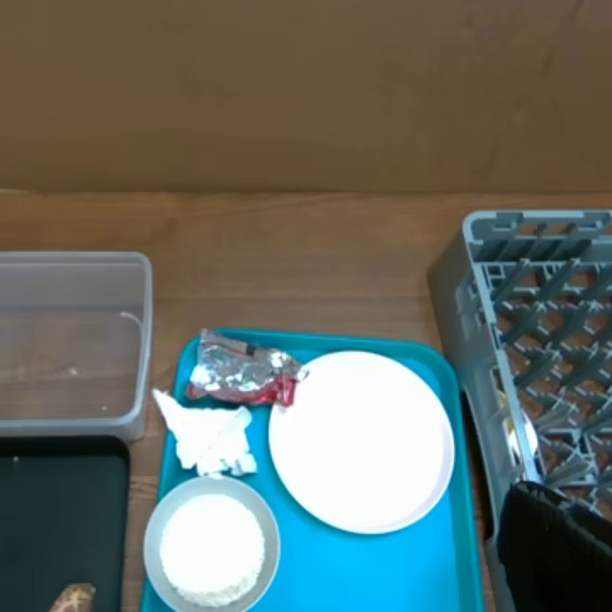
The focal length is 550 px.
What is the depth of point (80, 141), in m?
0.680
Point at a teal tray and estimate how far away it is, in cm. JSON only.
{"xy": [405, 570], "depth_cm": 51.5}
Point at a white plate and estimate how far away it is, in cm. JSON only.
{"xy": [361, 441], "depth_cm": 57.1}
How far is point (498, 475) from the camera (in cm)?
50.6
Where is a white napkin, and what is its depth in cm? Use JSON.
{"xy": [209, 427], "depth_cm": 55.7}
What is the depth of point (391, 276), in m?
0.679
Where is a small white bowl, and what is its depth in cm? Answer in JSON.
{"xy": [206, 485], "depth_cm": 52.8}
